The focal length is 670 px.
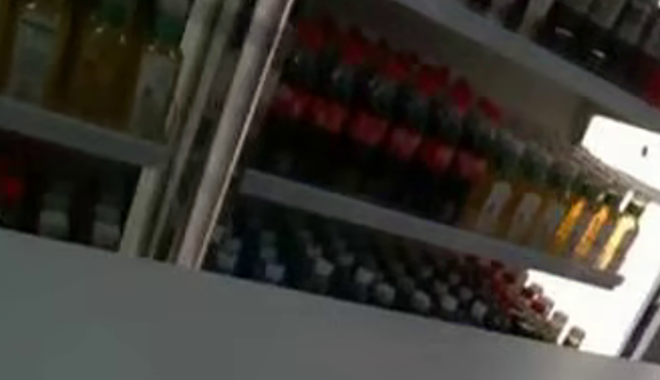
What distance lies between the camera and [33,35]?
91.6 cm

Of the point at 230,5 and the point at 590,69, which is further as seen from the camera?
the point at 590,69

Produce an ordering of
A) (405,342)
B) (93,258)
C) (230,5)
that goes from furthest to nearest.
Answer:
(230,5)
(405,342)
(93,258)

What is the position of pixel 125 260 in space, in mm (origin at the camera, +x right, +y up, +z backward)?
(-137, -49, -475)

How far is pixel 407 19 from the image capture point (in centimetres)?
141.2

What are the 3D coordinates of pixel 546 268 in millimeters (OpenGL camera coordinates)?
(438, -157, -1291)

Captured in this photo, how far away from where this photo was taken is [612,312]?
5.077ft

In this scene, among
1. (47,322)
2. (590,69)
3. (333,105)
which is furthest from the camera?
(590,69)

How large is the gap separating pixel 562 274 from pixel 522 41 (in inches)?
19.35

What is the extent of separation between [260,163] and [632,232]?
822 millimetres

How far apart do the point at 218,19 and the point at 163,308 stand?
54.5 cm

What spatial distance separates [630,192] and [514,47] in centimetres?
44.6

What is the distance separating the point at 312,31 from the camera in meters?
1.034

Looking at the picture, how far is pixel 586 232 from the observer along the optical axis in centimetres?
131.3

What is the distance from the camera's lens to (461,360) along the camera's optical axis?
0.526m

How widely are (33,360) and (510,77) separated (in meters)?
1.375

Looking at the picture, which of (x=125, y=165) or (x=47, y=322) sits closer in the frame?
(x=47, y=322)

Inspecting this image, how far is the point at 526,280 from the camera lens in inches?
63.72

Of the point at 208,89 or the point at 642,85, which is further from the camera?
the point at 642,85

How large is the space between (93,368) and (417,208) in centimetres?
87.1

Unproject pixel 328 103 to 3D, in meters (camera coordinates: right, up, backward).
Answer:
(0.003, 0.133, -1.062)

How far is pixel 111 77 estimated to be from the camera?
0.970m

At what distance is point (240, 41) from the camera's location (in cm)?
87.0
